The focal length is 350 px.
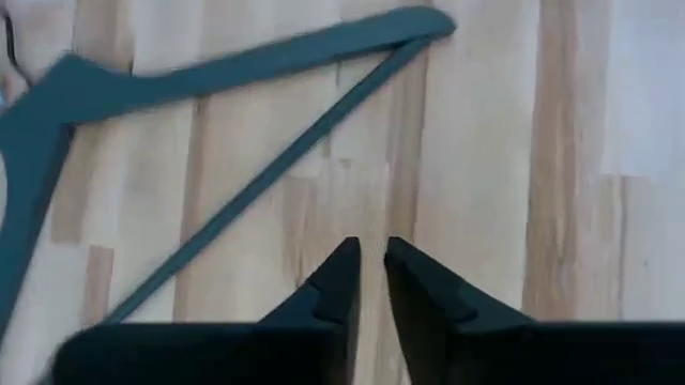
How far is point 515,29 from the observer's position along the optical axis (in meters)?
0.223

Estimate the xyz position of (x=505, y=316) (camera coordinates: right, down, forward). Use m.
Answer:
(0.028, 0.021, 0.060)

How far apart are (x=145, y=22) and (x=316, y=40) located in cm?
11.7

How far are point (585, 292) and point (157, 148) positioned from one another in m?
0.290

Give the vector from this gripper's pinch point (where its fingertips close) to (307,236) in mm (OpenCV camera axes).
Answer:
(-34, 7, 113)

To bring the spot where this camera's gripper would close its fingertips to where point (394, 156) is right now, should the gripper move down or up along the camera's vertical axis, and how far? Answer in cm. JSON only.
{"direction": "up", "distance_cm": 4.4}

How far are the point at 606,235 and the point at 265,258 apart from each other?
0.710ft

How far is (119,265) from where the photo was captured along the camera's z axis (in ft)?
0.736

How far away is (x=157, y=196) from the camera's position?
0.741 ft

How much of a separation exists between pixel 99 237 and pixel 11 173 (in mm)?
71

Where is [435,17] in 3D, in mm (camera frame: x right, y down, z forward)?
(57, -114, 220)

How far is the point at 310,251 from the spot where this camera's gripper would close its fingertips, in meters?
0.118

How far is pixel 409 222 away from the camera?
0.221m

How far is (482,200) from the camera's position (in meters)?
0.219

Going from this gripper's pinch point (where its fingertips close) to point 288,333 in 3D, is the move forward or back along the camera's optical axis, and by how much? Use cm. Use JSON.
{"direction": "back", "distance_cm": 7.5}

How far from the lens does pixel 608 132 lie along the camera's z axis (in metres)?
0.219

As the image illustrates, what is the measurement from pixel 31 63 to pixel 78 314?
171 mm

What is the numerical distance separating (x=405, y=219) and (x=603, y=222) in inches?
4.93

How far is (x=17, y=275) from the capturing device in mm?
221

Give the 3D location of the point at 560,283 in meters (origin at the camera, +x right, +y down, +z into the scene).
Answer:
(0.135, 0.056, 0.216)

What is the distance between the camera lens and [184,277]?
0.733ft

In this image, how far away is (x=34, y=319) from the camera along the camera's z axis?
224 millimetres
